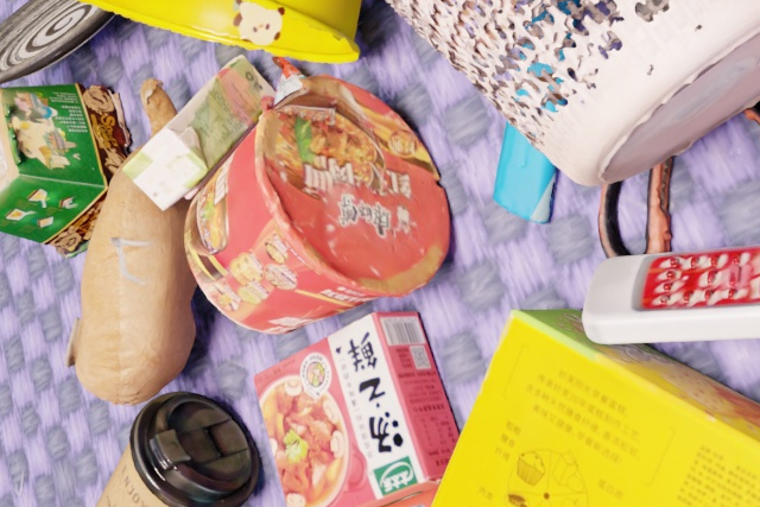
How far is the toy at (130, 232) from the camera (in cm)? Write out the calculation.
Edge pixels: (161, 82), (103, 401)
Actual size ≈ 22.3 cm
Apparent size = √((161 - 103)² + (401 - 82)²) = 324 px
Focal length ≈ 1090 px
Distance = focal length · actual size / apparent size = 1090 · 22.3 / 324 = 75.0 cm
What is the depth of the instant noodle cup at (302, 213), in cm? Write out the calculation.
Edge pixels: (381, 99), (242, 326)
Actual size ≈ 15.9 cm
Apparent size = √((381 - 242)² + (326 - 99)²) = 266 px
Distance = focal length · actual size / apparent size = 1090 · 15.9 / 266 = 65.2 cm
